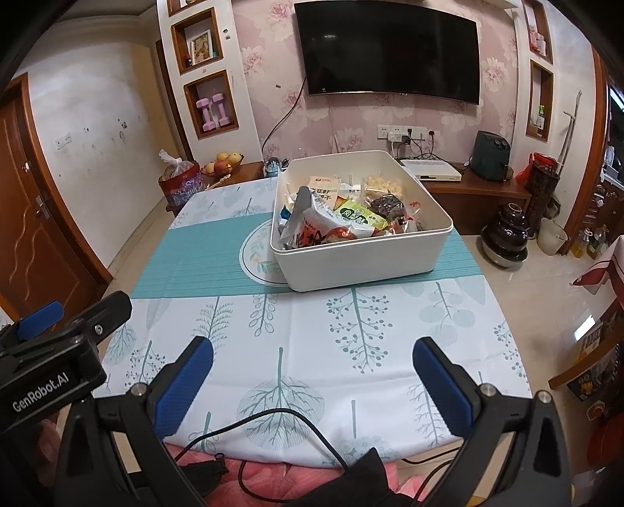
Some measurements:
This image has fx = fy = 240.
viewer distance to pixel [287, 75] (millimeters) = 1033
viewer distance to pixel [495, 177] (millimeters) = 1119
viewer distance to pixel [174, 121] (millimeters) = 2205
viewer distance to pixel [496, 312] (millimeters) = 257
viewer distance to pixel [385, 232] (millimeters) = 287
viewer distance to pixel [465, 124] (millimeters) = 1132
